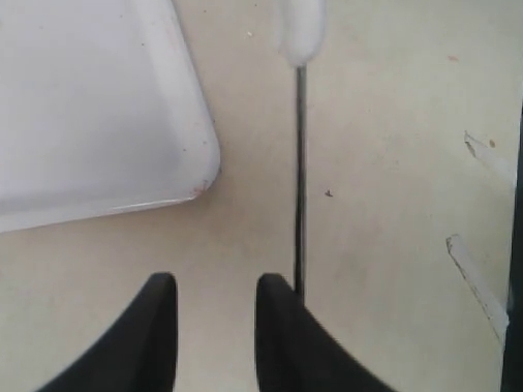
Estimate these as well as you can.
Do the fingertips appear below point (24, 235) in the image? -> yes
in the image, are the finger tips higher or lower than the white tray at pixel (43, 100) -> lower
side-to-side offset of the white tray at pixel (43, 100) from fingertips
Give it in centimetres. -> left 8.0
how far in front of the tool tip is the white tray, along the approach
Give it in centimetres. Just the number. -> 13.1
